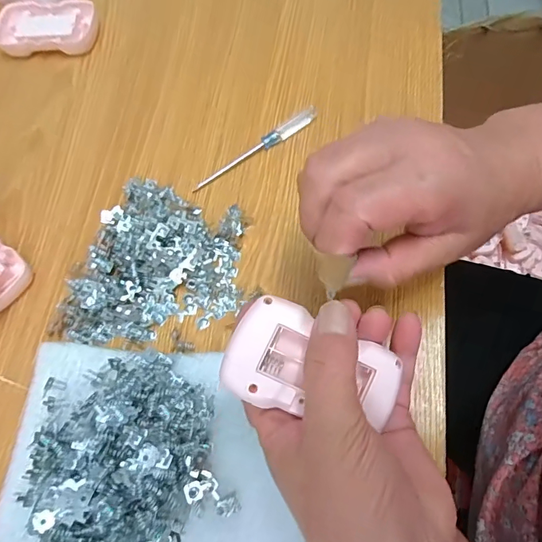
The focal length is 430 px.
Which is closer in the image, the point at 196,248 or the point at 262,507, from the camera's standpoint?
the point at 262,507

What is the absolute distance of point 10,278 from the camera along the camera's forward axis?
1.124ft

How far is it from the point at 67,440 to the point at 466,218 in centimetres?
25.9

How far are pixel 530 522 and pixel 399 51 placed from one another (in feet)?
1.31

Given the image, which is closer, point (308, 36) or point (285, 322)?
point (285, 322)

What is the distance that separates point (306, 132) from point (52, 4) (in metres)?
0.28

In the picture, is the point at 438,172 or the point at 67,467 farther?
the point at 67,467

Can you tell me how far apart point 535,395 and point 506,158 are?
196 mm

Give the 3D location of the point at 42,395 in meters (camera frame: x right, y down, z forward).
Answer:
(-0.144, 0.082, 0.293)

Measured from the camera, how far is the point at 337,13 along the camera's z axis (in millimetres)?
409

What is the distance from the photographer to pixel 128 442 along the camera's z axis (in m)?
0.25

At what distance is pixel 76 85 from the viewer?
1.398 ft

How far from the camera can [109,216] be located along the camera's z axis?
1.148 feet

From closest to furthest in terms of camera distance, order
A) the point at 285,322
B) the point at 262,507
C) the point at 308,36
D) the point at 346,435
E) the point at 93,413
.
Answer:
1. the point at 346,435
2. the point at 285,322
3. the point at 262,507
4. the point at 93,413
5. the point at 308,36

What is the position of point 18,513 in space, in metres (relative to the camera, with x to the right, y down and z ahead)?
(-0.146, 0.143, 0.263)

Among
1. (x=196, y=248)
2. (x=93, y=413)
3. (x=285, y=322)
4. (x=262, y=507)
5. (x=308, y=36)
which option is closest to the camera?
(x=285, y=322)

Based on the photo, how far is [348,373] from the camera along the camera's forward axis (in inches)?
7.06

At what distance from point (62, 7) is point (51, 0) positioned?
0.02 metres

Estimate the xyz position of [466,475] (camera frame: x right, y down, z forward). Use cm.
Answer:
(21.2, 22.1, 42.4)

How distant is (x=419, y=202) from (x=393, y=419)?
113 millimetres

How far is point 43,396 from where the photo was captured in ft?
0.96

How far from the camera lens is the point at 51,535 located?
0.802 feet

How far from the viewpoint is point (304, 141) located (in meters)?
0.37
